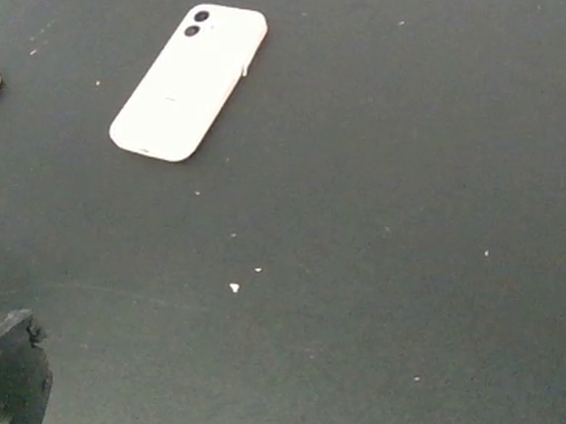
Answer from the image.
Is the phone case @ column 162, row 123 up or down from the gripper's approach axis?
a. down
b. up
a
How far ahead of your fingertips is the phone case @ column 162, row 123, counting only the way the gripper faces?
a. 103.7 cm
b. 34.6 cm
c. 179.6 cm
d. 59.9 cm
b
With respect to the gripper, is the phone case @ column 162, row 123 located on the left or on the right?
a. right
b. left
b
